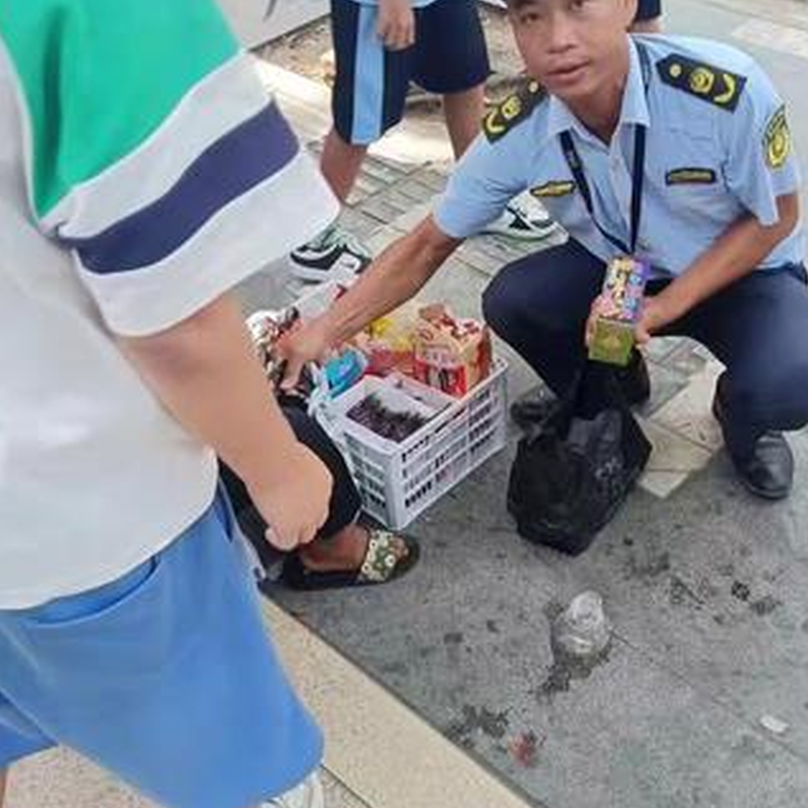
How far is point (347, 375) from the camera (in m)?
2.568
